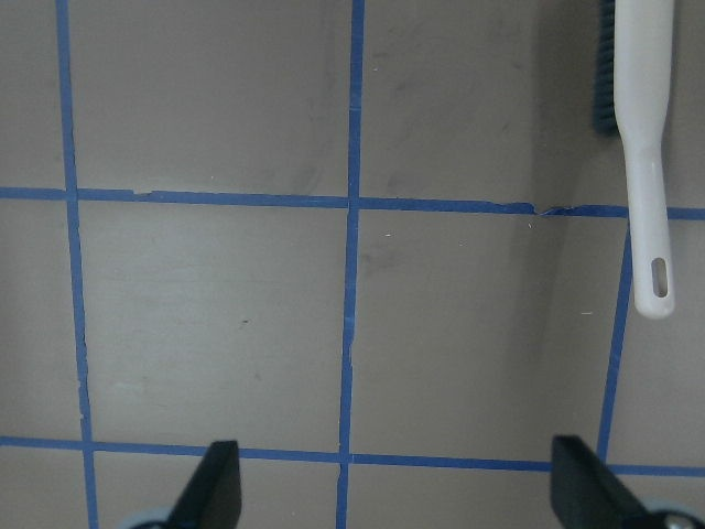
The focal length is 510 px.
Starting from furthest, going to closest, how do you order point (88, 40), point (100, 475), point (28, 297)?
point (100, 475) → point (28, 297) → point (88, 40)

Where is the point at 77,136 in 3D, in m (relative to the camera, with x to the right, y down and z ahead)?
(-0.241, -0.107, 0.434)

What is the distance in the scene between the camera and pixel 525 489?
18.93 inches

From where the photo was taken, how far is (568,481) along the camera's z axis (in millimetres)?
133

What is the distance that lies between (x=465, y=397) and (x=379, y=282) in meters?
0.133

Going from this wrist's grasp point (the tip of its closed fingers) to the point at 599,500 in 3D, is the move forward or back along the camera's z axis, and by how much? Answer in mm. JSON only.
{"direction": "back", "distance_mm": 43}

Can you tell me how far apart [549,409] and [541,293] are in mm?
110

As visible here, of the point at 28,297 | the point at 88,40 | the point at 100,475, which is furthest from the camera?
the point at 100,475

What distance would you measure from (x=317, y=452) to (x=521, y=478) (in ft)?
0.635

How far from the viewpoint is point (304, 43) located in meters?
0.415

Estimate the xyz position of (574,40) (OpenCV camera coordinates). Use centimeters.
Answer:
(17.3, -17.8, 40.9)

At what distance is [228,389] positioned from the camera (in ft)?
1.550

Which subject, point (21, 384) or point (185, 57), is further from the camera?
point (21, 384)

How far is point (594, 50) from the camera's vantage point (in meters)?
0.410

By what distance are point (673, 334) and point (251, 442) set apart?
1.301 ft

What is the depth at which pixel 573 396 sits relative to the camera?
0.463 meters

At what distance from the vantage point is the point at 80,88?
1.400 ft

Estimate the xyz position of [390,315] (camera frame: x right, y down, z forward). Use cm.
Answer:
(2.8, 4.9, 45.5)

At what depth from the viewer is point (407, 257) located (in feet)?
1.460

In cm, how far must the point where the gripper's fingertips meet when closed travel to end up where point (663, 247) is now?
29.1

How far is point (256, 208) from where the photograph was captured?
441 millimetres

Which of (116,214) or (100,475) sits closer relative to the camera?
(116,214)

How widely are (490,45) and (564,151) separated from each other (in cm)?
10.6

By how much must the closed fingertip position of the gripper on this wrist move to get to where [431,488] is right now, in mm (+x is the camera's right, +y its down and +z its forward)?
(58, 156, 324)

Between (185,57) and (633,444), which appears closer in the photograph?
(185,57)

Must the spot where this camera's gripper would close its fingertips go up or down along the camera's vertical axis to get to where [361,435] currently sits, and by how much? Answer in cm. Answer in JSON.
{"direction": "down", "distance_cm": 10.3}

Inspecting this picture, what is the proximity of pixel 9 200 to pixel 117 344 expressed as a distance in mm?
157
